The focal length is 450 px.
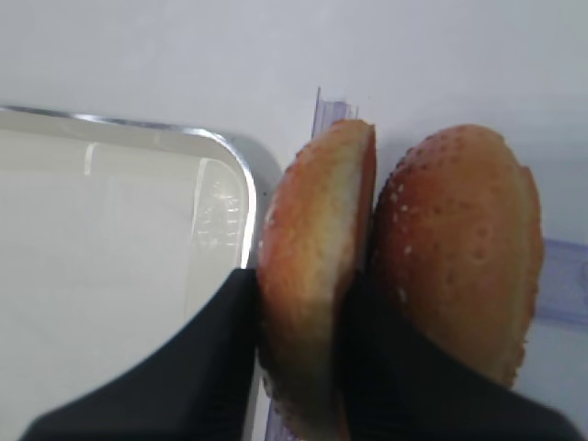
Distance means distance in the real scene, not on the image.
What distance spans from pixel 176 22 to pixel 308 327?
0.176m

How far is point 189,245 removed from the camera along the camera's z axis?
0.703 ft

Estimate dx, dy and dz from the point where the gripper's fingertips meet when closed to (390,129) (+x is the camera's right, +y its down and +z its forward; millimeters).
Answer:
(42, -60, 78)

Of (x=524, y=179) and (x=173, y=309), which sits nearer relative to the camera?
(x=524, y=179)

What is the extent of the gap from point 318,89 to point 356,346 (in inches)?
5.55

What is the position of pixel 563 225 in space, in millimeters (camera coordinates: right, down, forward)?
(109, 8, 185)

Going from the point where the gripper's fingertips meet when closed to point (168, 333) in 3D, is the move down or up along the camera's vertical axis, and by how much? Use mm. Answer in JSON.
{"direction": "down", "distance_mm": 36}

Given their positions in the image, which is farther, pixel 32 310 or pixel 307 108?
pixel 32 310

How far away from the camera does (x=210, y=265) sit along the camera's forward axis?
21.3 centimetres

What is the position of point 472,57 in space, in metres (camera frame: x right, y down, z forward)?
(0.075, -0.064, 0.193)

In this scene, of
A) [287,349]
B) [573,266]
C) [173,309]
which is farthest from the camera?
[173,309]

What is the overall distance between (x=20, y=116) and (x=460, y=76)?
198mm

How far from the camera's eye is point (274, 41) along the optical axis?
20.9 cm

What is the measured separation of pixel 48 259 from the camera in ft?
0.741

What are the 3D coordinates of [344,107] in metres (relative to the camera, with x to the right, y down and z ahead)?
(0.022, -0.045, 0.203)

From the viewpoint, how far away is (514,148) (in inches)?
7.47

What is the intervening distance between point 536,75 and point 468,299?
0.129 metres

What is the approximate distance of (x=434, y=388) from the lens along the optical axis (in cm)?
6.5

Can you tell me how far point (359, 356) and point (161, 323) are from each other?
0.152m

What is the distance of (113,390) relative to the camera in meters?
0.066

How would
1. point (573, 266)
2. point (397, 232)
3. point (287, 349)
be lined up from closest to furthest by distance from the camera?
point (287, 349), point (397, 232), point (573, 266)

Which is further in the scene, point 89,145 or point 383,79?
point 89,145

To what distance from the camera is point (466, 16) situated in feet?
0.637

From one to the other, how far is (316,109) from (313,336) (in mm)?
132

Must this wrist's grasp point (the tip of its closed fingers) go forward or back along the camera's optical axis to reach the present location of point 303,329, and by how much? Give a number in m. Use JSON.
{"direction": "back", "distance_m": 0.027}

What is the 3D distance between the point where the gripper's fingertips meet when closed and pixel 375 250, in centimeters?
2.7

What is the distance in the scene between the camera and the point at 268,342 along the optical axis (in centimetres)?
10.3
